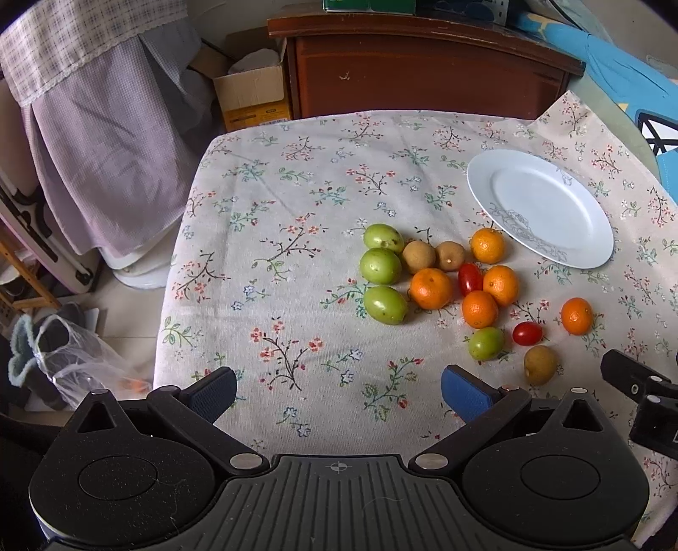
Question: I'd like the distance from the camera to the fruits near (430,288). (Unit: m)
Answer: 0.229 m.

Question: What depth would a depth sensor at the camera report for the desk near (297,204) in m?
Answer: 0.315 m.

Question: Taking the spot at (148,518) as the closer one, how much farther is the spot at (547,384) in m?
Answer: 0.164 m.

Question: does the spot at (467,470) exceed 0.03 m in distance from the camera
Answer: Yes.

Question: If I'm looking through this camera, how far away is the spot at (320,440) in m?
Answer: 0.188 m.

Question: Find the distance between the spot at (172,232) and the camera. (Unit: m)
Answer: 0.574 m.

